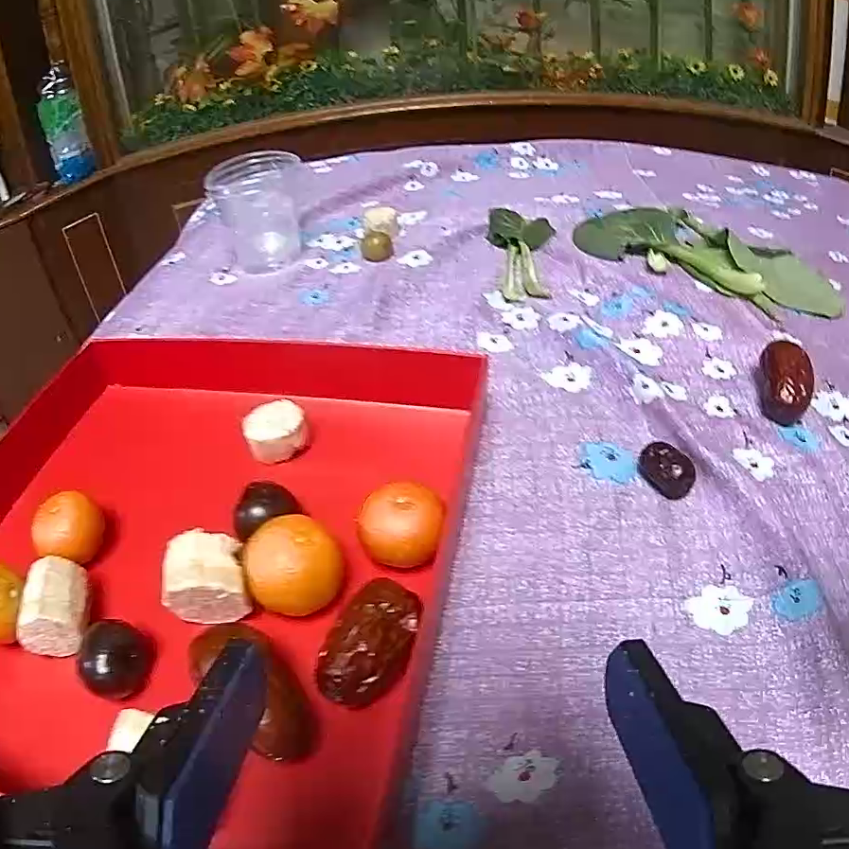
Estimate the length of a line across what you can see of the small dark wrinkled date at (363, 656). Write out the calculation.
True span ≈ 4.2 cm
Edges: (339, 704), (399, 585)
Span in pixels = sqrt((399 - 339)^2 + (704 - 585)^2) = 133 px
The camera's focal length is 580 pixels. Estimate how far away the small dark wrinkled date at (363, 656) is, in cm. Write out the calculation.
Distance from the camera = focal length * true span / span in pixels = 580 * 4.2 / 133 = 18.3 cm
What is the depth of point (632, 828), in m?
0.145
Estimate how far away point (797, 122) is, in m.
1.045
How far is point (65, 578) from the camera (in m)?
0.187
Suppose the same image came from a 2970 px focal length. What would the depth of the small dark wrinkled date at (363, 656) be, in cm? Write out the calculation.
Distance from the camera = focal length * true span / span in pixels = 2970 * 4.2 / 133 = 93.8 cm
